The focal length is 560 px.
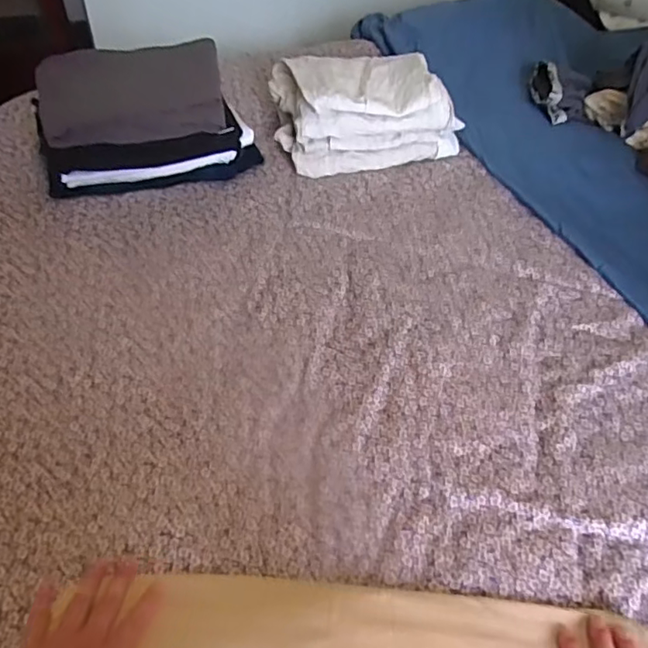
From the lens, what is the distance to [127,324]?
0.68 m

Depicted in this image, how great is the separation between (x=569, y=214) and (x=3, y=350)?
797 millimetres

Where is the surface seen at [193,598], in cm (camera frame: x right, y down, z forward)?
(-11.7, 24.6, 50.0)

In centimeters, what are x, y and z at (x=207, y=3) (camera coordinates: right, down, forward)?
(-31.4, -86.4, 150.8)

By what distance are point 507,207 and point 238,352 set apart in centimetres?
48.8

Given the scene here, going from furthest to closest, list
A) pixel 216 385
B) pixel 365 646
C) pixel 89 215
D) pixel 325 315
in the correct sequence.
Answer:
pixel 89 215
pixel 325 315
pixel 216 385
pixel 365 646

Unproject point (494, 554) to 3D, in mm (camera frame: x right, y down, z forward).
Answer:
(164, 222, 538)

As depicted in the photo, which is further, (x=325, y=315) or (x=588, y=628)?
(x=325, y=315)

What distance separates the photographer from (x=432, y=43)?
1112mm

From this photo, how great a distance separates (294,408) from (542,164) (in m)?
0.61

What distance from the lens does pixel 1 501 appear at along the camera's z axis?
1.796ft

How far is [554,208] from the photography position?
86.6 cm

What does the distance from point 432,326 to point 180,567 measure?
1.301 feet

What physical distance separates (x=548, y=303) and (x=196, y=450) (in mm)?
494

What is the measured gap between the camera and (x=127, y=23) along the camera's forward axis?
1456 mm

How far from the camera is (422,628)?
1.595ft

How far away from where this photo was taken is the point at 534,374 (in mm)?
680

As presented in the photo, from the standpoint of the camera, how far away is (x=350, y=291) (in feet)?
2.44

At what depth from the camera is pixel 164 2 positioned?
1463mm

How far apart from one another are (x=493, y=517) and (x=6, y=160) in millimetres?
854

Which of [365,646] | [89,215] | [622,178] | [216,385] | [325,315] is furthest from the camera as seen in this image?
[622,178]

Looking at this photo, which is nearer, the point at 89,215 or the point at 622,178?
the point at 89,215

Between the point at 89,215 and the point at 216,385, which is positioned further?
the point at 89,215
